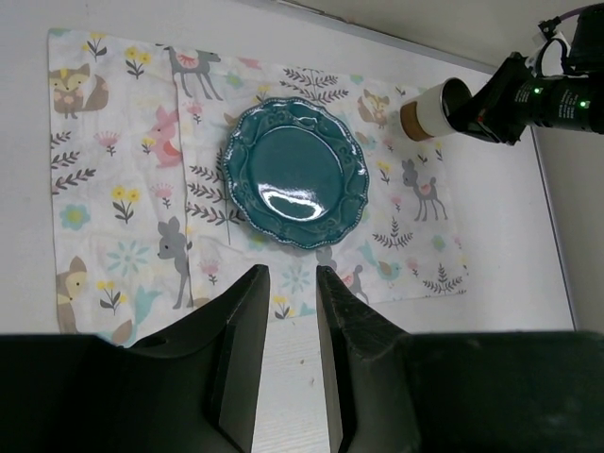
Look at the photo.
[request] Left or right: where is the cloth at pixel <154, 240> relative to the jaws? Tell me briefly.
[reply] Left.
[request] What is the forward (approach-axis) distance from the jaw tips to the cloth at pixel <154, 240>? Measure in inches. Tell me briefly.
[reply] Looks like 6.4 inches.
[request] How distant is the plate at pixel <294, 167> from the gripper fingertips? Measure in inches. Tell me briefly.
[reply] My estimate: 13.9 inches.
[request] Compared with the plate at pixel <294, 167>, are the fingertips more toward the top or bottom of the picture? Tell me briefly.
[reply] The fingertips are nearer the bottom of the picture than the plate at pixel <294, 167>.
